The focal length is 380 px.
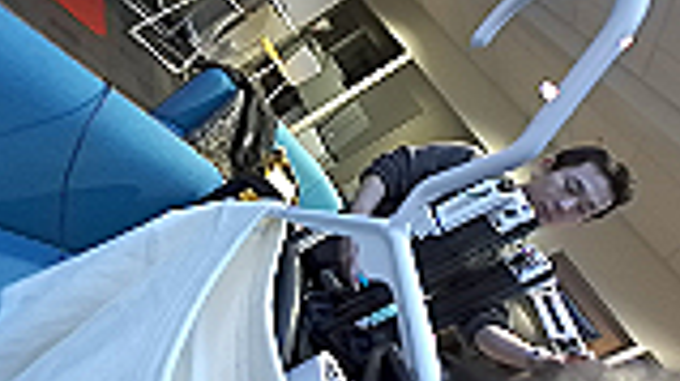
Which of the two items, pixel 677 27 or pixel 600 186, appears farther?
pixel 677 27

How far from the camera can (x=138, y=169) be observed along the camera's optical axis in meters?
0.771

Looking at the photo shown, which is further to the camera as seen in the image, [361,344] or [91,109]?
[361,344]

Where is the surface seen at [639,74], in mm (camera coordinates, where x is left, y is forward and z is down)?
(-1852, 2408, -715)

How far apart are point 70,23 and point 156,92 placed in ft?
2.047

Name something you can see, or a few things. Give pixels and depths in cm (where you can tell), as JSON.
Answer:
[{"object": "hanger", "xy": [562, 104]}, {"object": "sofa", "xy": [66, 147], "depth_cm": 67.7}, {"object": "person", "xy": [481, 233], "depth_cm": 83.7}, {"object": "T-shirt", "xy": [130, 310]}]

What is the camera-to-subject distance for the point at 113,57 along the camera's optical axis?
2.450 metres

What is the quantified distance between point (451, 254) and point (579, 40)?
8.429 ft

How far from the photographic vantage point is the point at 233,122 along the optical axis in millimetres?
1625

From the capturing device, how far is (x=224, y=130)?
5.292 ft

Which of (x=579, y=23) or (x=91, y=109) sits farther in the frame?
(x=579, y=23)

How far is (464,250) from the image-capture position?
0.844m

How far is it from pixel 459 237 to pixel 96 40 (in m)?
2.591

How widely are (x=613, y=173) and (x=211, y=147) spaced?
1.377 metres

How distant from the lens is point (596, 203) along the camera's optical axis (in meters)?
0.881

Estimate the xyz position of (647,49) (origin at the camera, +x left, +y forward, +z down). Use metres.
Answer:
(-1.785, 2.259, -0.819)

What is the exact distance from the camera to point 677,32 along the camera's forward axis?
6.707 ft

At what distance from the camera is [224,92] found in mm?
1604
